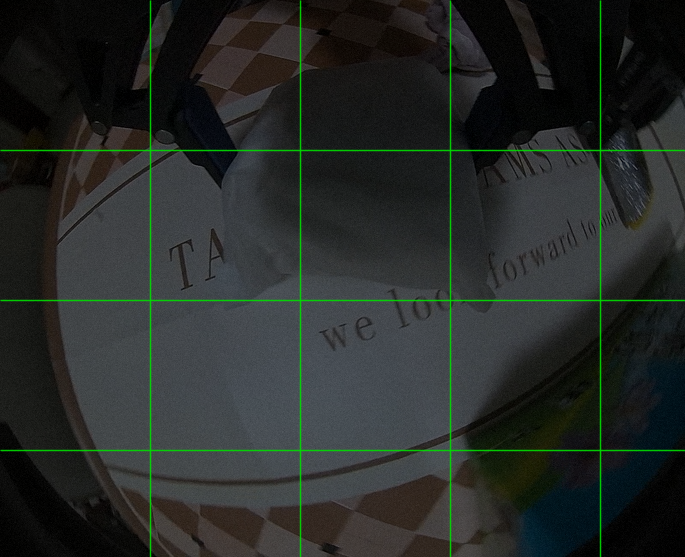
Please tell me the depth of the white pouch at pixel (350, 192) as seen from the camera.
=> 88 millimetres
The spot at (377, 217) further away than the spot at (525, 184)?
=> nope
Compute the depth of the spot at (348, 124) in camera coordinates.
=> 86 millimetres
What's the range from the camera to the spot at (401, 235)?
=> 88 millimetres
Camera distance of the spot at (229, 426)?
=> 108 millimetres
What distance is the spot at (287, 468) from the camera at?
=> 103 millimetres
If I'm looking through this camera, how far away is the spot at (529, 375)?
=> 105 millimetres
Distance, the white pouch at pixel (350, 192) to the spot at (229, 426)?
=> 125 millimetres
